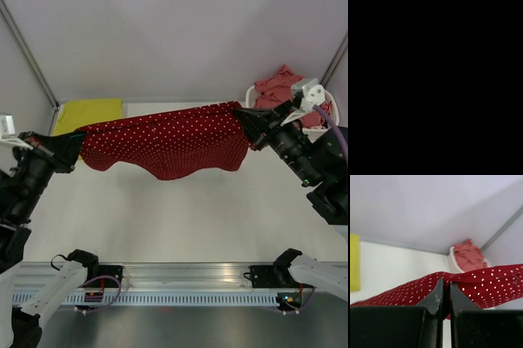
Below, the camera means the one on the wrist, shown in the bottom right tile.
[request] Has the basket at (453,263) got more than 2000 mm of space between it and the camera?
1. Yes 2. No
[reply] 2.
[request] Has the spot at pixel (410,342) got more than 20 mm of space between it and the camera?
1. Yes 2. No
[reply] 1.
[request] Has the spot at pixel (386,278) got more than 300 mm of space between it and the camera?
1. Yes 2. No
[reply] 1.
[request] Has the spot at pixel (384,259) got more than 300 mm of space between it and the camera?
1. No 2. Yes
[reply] 2.
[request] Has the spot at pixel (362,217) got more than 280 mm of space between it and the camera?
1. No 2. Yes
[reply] 2.
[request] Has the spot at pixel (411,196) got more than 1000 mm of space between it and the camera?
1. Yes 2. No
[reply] 2.
